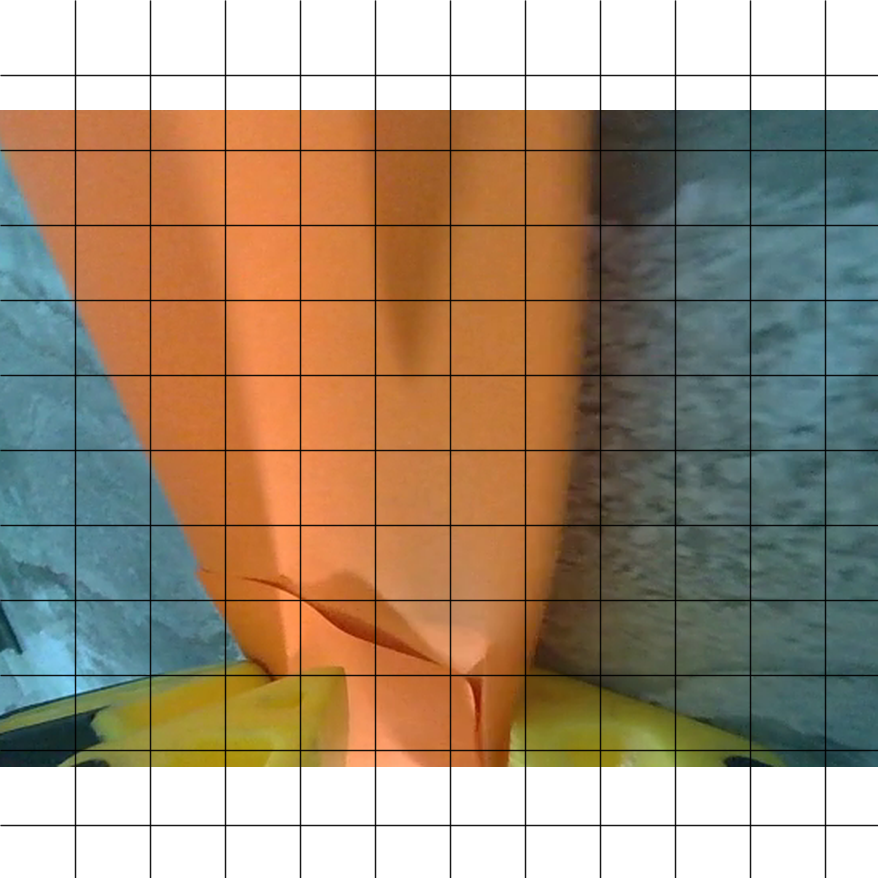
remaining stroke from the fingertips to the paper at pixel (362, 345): 0.01 metres
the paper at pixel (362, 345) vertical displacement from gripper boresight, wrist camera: up: 0.05 metres
